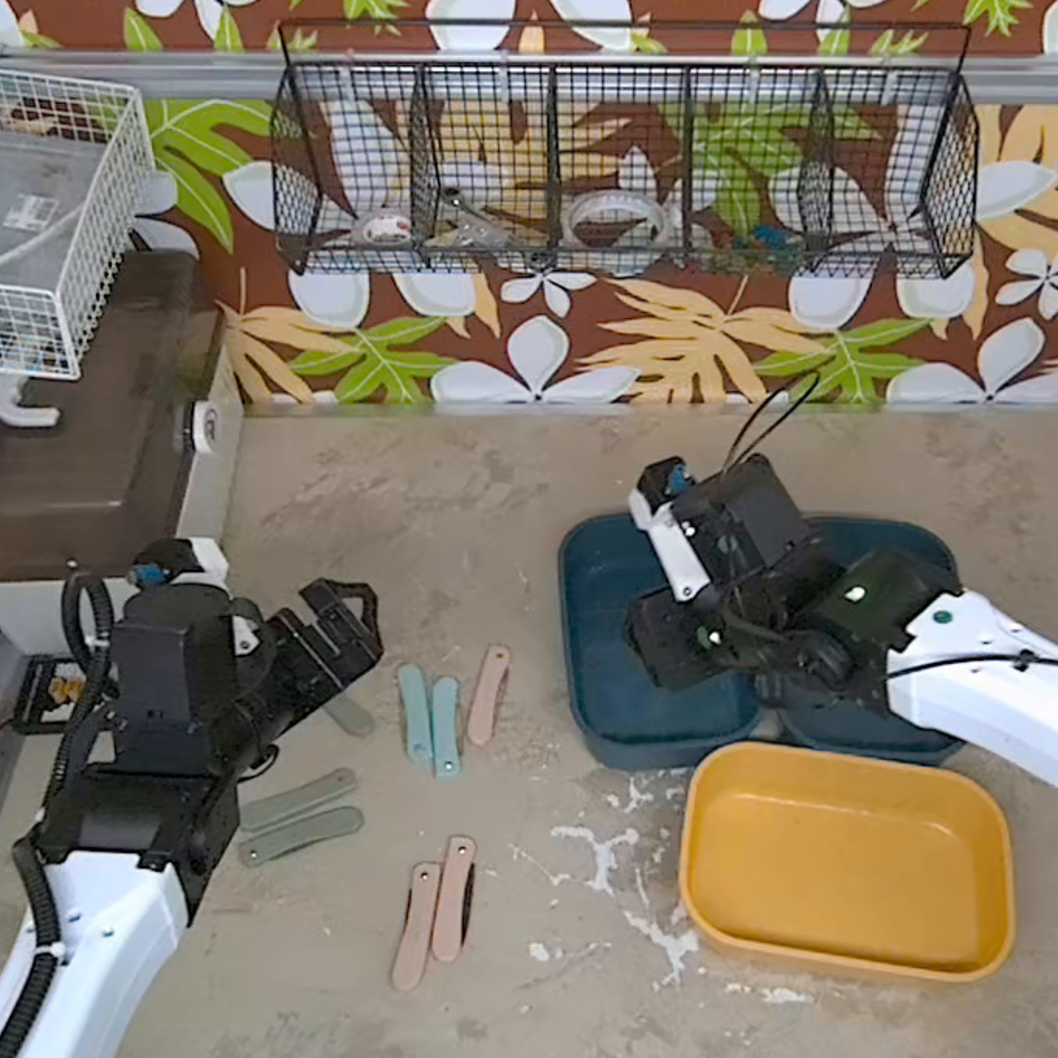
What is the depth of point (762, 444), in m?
0.755
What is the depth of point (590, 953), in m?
0.872
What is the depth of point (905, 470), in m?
1.185
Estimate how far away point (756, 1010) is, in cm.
84.7
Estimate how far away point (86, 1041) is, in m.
0.478
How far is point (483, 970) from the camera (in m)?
0.862
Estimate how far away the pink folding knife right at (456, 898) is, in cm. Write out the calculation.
Real size ≈ 10.0 cm
Opposite edges: (446, 964), (465, 832)
Apparent size = √((465 − 446)² + (964 − 832)²) = 133 px
Focal length ≈ 1140 px
Distance = focal length × real size / apparent size = 1140 × 10.0 / 133 = 85.7 cm
